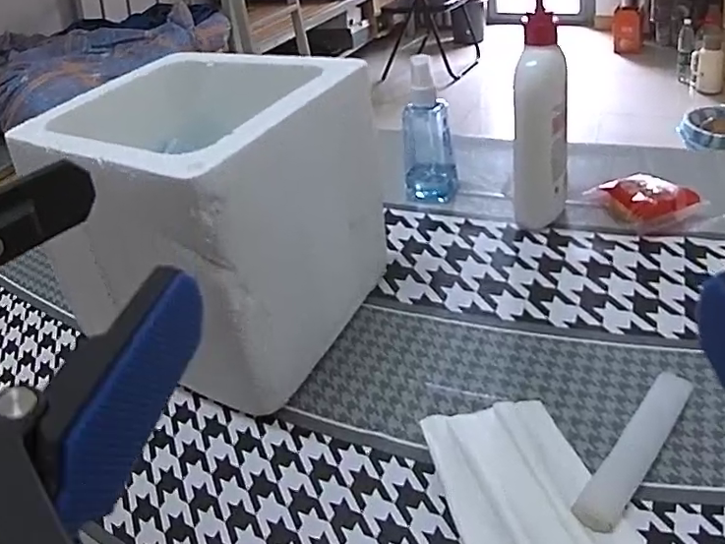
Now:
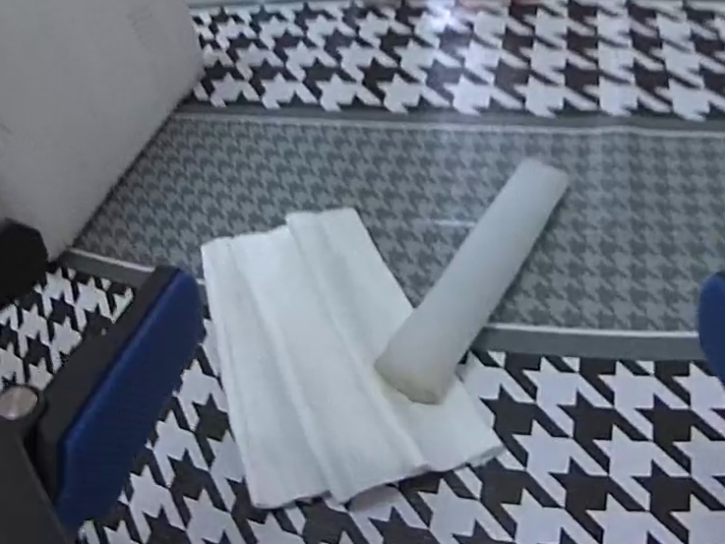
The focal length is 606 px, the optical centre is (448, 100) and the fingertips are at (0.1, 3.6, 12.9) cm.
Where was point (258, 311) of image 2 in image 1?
[478, 470]
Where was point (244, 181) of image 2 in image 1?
[442, 370]
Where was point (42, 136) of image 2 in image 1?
[288, 320]
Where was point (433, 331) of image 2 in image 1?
[608, 488]
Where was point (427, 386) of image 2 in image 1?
[609, 521]
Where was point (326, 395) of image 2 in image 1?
[537, 528]
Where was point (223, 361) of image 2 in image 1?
[452, 504]
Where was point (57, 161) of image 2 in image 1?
[294, 339]
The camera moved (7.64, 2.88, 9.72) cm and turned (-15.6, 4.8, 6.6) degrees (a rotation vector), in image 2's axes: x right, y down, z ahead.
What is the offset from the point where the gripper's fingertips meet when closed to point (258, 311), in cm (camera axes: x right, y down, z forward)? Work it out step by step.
In image 1: (478, 470)
Lens distortion: too large to triangulate
Depth ≈ 20.4 cm
Right of the camera ≈ -6.9 cm
Down from the camera ≈ 7.7 cm
Offset = (right, down, depth) − fingertips = (-6.9, 7.7, 20.4) − (0.1, 3.6, 12.9) = (-7.0, 4.1, 7.5) cm
Between the fingers? no
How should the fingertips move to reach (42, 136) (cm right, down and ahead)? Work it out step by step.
In image 1: (288, 320)
Lens distortion: too large to triangulate
Depth ≈ 22.9 cm
Right of the camera ≈ -18.4 cm
Down from the camera ≈ 1.6 cm
Offset = (right, down, depth) − fingertips = (-18.4, 1.6, 22.9) − (0.1, 3.6, 12.9) = (-18.5, -2.0, 10.0) cm
Between the fingers? no
